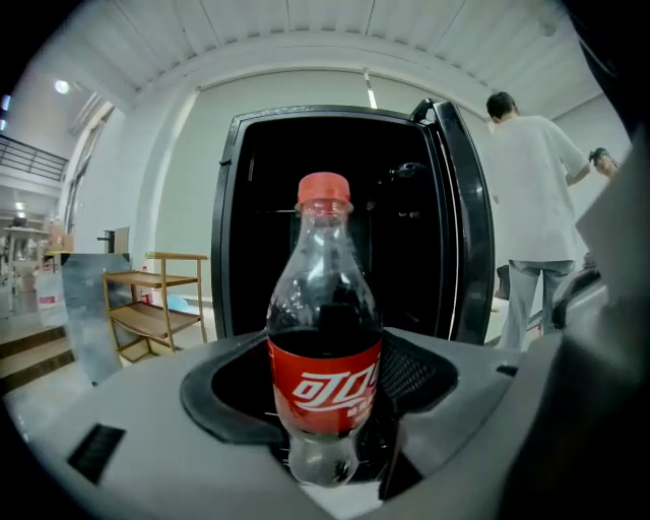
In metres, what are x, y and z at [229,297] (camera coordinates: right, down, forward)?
(-0.142, 0.058, 0.203)

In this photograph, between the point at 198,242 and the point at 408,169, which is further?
the point at 198,242

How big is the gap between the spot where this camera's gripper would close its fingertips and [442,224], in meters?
0.215

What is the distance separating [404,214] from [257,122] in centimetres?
33.7

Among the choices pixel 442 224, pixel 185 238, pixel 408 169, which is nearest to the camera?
pixel 442 224

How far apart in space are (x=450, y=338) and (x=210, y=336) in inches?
42.97

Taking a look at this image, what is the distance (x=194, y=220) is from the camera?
0.896 metres

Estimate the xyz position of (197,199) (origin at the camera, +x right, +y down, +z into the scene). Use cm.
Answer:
(-93.0, -43.0, 89.4)

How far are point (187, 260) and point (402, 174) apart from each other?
1.326 m

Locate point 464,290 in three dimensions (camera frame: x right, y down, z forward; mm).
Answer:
(188, 44, 162)

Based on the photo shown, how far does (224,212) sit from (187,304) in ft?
4.278

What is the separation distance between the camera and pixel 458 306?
168mm

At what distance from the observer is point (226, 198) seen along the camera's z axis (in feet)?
0.659

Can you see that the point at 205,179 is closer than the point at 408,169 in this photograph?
No

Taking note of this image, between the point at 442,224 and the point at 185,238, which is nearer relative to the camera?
the point at 442,224

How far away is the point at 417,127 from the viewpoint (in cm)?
20.0

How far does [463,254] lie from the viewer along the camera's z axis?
0.544 ft

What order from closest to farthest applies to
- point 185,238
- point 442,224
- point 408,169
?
point 442,224
point 408,169
point 185,238

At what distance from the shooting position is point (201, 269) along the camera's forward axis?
0.935m

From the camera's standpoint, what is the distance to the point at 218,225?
200 millimetres

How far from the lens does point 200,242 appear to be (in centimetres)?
90.3

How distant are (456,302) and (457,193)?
15.5cm

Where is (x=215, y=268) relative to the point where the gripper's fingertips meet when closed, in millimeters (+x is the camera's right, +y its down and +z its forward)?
(-169, -38, 90)

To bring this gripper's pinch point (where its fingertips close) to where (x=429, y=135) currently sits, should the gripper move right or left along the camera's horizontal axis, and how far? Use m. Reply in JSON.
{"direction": "right", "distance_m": 0.176}

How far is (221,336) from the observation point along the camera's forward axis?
0.201 meters

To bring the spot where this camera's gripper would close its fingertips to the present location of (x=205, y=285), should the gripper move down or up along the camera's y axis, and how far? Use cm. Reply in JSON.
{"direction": "down", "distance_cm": 14.7}

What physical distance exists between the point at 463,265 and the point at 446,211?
0.084 metres
